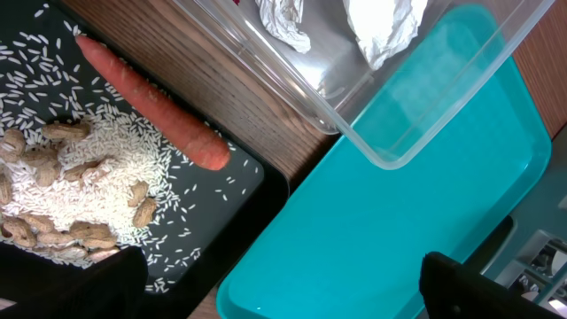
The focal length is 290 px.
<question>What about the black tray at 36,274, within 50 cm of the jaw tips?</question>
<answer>Yep.</answer>
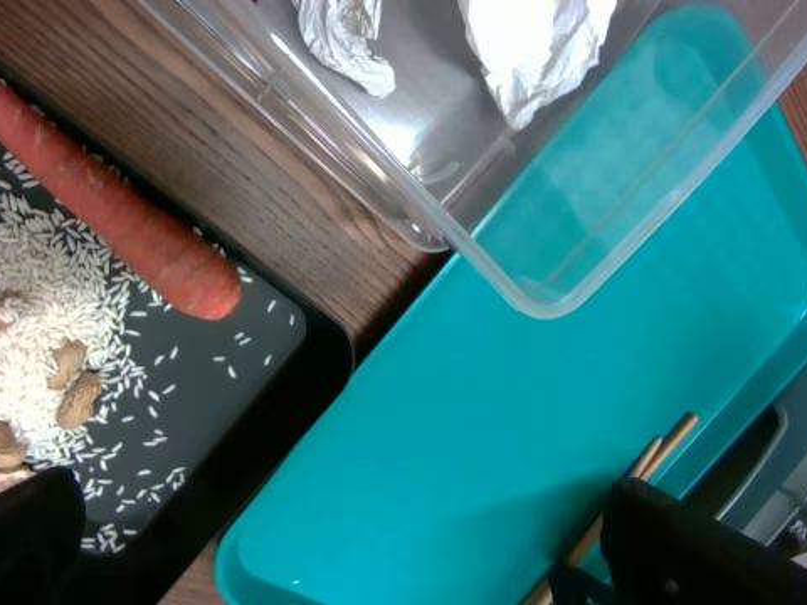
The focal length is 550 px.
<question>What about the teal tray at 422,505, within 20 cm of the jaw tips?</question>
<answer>Nope.</answer>
